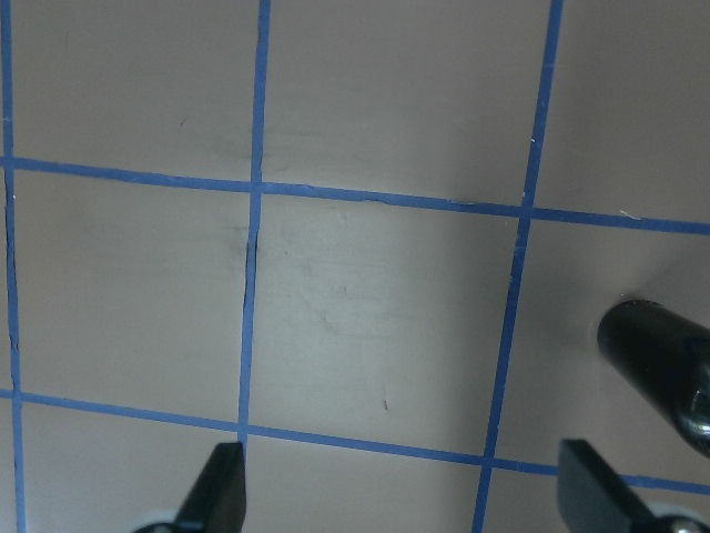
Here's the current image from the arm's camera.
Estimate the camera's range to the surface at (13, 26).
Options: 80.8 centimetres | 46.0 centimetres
46.0 centimetres
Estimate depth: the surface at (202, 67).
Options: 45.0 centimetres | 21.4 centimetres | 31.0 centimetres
45.0 centimetres
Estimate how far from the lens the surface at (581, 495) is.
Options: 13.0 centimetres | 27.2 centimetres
13.0 centimetres
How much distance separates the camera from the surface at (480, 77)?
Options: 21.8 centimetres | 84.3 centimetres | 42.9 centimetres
42.9 centimetres
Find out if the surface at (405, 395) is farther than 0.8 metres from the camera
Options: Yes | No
No
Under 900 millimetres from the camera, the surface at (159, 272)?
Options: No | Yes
Yes
